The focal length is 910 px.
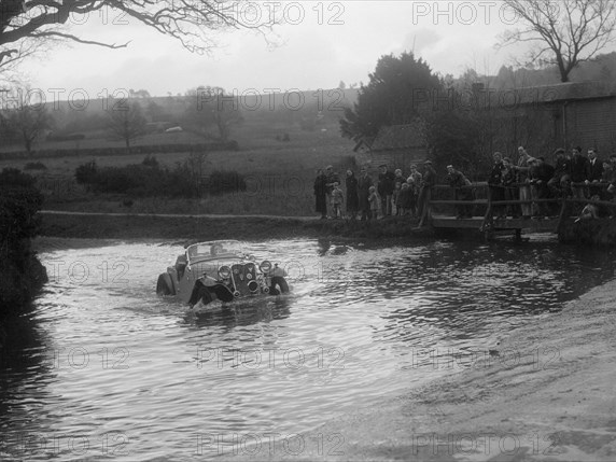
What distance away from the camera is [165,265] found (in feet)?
97.0

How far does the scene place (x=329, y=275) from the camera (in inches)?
951

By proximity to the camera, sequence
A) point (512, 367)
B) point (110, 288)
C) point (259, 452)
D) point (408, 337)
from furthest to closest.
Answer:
point (110, 288) > point (408, 337) > point (512, 367) > point (259, 452)

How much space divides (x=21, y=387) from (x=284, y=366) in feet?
12.9

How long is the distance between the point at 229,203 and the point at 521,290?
93.1 feet

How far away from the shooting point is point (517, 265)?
23.4m

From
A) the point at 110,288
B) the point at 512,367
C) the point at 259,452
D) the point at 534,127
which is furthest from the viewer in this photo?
the point at 534,127

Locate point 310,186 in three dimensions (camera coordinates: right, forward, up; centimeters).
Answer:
(15, 5219, 253)

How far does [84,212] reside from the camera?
160 ft

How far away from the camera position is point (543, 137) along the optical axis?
4072 centimetres

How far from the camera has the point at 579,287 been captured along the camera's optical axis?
19081mm

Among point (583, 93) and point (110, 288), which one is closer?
point (110, 288)

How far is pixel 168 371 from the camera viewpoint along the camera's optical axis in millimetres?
13855

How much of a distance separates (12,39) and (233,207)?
22.2 meters

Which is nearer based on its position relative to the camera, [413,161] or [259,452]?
[259,452]

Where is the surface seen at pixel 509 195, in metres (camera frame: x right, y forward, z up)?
(6.20, 27.97, 1.09)

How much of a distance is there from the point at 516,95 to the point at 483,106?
271 cm

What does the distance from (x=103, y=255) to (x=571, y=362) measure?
82.6 ft

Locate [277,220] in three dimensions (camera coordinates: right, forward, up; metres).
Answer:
(-1.27, 37.52, 0.44)

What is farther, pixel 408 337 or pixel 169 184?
pixel 169 184

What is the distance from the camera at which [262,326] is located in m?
17.1

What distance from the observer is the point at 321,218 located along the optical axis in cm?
3591

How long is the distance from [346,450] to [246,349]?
6174 mm
